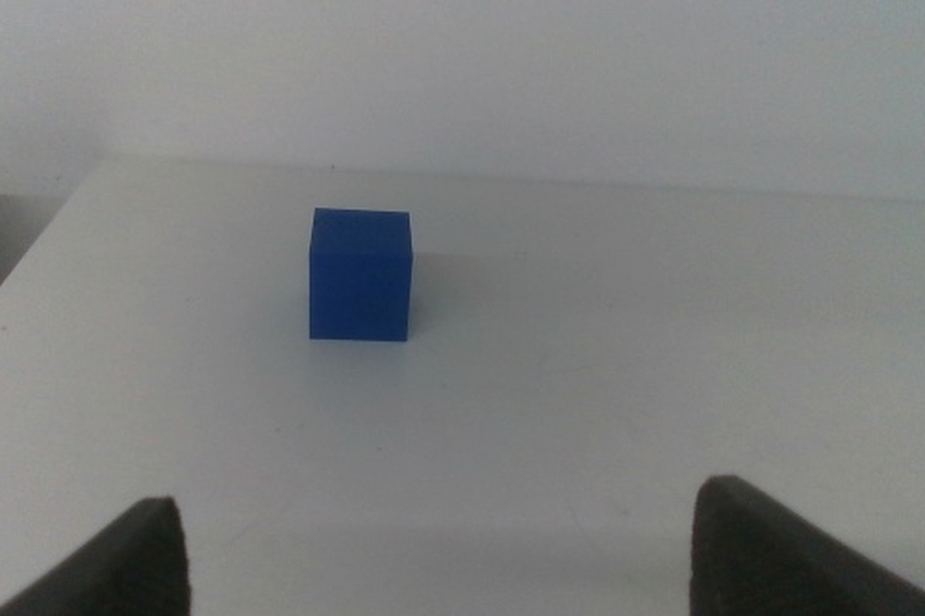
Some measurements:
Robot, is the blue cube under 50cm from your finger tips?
Yes

